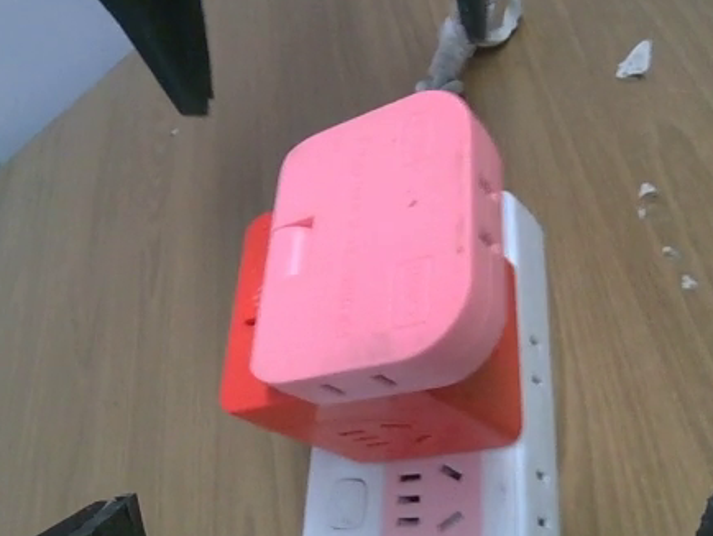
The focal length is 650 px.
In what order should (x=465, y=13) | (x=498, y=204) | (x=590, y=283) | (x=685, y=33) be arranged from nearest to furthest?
(x=498, y=204)
(x=465, y=13)
(x=590, y=283)
(x=685, y=33)

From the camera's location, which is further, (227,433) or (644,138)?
(227,433)

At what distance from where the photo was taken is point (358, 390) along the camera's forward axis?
13.2cm

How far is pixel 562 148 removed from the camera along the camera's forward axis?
0.818 ft

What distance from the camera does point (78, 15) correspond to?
24.21 inches

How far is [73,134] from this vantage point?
0.588 metres

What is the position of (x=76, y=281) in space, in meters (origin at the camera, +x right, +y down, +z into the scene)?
(-0.191, 0.010, 0.457)

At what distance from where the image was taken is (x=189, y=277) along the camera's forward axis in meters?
0.372

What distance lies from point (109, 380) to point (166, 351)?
4.9 centimetres

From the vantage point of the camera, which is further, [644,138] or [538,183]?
[538,183]

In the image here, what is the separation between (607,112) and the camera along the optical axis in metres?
0.244

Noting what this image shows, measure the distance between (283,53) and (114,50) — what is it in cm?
29.6

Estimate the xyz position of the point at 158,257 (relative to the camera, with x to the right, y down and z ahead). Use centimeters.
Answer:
(-11.9, -0.6, 40.3)

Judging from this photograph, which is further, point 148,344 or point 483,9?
point 148,344

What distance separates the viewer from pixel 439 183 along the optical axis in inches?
5.11

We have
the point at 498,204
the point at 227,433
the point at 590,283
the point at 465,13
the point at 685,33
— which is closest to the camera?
the point at 498,204

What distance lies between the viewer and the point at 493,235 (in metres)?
0.129

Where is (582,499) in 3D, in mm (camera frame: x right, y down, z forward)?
(68, 69, 185)

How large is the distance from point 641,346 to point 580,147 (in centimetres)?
8.7

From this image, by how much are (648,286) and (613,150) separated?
2.32 inches

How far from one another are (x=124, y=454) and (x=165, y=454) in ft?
0.112

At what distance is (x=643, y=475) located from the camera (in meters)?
0.177

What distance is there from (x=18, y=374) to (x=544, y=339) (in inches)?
14.95
